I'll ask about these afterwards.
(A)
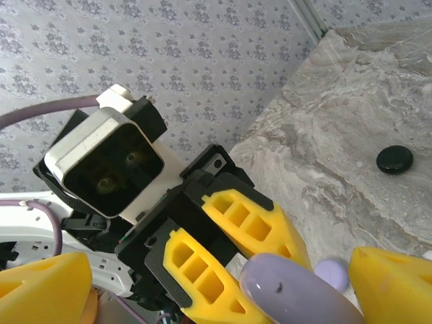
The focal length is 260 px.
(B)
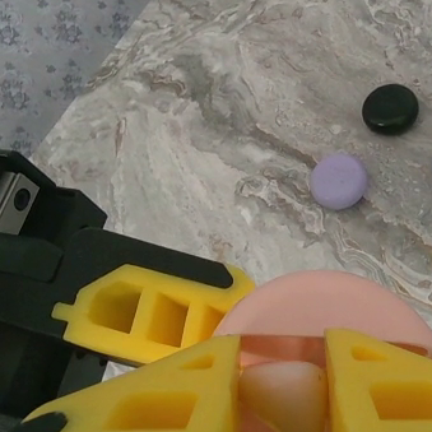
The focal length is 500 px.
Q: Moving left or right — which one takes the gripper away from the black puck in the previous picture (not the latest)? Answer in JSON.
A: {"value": "left"}
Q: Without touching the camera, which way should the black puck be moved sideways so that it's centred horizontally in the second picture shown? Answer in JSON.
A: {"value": "left"}
